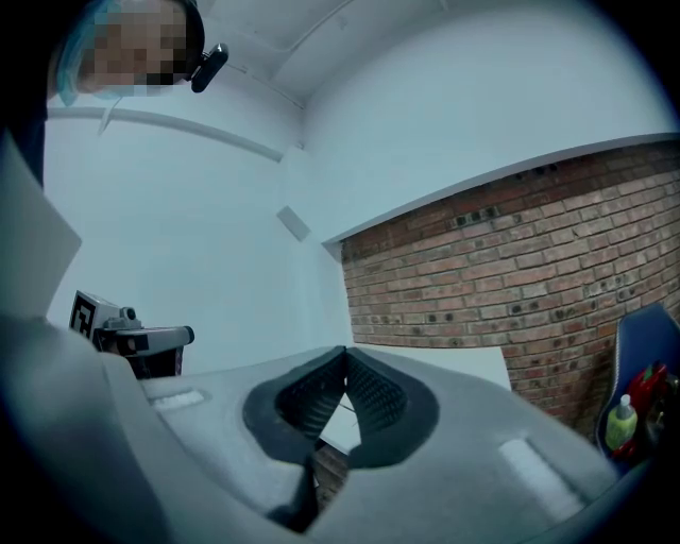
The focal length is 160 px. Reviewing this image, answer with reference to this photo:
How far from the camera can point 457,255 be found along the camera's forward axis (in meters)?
0.629

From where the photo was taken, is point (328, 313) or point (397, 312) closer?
point (397, 312)

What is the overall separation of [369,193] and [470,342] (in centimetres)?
85.3

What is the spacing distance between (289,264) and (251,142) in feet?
2.985

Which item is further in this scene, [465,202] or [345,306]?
[345,306]

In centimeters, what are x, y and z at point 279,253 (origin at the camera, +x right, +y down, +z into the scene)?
(-38.4, -9.7, 94.4)

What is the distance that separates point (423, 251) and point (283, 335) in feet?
2.846

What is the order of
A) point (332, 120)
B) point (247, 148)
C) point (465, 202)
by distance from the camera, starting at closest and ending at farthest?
1. point (465, 202)
2. point (247, 148)
3. point (332, 120)

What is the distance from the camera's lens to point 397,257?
82.6 cm

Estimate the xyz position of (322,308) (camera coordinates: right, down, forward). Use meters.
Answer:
(-0.116, 0.228, 0.906)

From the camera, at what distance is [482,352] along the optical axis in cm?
49.1

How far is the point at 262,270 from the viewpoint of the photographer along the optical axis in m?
0.849

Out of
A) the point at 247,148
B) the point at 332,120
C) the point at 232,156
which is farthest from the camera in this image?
the point at 332,120

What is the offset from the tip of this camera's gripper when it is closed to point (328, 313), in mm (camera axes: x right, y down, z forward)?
(-75, 214, 827)

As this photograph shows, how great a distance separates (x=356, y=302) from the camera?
39.42 inches

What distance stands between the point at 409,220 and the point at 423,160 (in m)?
0.298

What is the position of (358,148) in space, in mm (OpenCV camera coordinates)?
(93, -706, 806)

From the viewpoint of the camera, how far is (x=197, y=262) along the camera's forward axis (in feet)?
2.025

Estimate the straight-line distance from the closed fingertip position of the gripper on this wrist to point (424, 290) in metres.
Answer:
0.742

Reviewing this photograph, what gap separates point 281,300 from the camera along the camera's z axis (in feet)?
2.889

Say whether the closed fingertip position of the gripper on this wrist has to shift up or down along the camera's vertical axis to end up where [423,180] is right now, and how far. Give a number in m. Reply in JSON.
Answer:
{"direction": "up", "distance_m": 0.430}

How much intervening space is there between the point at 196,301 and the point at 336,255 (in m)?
0.837

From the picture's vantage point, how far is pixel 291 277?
37.85 inches

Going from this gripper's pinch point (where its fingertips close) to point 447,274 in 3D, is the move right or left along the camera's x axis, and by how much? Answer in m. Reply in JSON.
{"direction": "right", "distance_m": 0.486}

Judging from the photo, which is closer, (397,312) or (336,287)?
(397,312)

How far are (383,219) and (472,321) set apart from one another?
25.04 inches

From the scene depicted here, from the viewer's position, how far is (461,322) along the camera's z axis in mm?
603
